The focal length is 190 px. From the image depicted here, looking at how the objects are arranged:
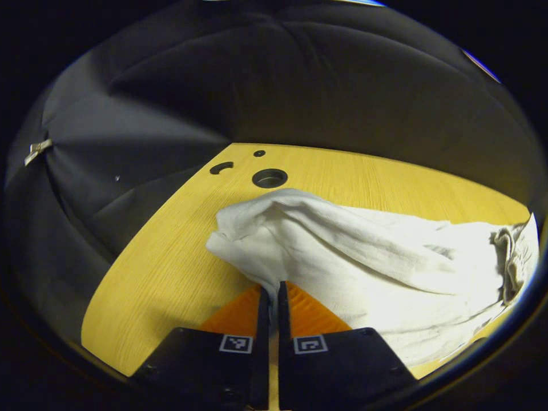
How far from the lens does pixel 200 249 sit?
0.595 ft

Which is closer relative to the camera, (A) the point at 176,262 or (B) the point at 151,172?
(A) the point at 176,262

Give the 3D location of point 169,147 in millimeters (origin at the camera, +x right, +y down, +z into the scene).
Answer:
(-251, -160, 370)

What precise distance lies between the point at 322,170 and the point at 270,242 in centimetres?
18.6

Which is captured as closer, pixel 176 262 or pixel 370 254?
pixel 370 254

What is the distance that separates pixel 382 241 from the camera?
118 millimetres

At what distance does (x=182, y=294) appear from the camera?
138 mm

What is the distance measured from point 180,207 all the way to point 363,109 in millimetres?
333

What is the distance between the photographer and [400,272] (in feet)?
0.376

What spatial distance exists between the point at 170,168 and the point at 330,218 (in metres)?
0.430

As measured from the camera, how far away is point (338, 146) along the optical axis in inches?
13.01

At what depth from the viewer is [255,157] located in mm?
350

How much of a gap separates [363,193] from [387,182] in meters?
0.063

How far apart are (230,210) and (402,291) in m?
0.181

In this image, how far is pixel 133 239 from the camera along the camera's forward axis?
7.53 inches

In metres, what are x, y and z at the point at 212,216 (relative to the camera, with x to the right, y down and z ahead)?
(-0.078, 0.015, 0.224)

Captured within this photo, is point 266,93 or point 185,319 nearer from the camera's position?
point 185,319

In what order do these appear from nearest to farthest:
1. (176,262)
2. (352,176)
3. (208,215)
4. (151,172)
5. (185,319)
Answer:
(185,319) < (176,262) < (208,215) < (352,176) < (151,172)

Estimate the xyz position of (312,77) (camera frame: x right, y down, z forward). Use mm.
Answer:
(56, -216, 204)

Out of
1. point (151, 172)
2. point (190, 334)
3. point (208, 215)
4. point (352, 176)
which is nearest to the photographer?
point (190, 334)

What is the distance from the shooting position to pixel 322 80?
204 mm

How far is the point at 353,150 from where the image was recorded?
0.327 meters

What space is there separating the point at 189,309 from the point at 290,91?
13.74 inches
